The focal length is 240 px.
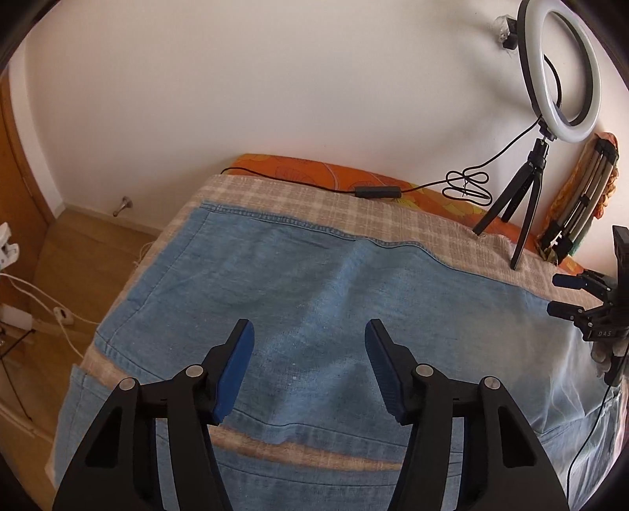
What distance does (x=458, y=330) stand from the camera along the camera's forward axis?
211 millimetres

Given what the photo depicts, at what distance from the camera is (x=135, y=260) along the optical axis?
65.3 centimetres

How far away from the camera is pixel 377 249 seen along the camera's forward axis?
0.838ft

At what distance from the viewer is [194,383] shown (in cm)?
6.4

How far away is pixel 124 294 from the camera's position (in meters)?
0.212

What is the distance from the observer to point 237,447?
13.4 cm

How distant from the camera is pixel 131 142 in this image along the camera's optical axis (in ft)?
1.486

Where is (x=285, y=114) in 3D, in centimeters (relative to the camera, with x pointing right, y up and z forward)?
(-4.1, 24.6, 35.5)

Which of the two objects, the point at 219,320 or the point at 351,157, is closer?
the point at 219,320

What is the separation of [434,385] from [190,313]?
0.646 ft

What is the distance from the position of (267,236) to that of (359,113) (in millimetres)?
246

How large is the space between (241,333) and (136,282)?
0.676 feet

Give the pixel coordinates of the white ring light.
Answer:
(560,70)

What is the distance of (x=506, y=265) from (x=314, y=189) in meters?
0.317

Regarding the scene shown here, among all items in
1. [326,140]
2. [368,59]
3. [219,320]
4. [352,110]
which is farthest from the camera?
[326,140]

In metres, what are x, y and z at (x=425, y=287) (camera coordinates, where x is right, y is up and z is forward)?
(0.118, -0.029, 0.230)

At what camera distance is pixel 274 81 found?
1.017 feet

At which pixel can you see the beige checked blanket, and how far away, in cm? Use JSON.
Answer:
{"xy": [298, 200], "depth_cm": 32.2}

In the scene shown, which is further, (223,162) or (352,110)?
(223,162)

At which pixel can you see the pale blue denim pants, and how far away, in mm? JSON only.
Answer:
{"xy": [314, 298], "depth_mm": 199}
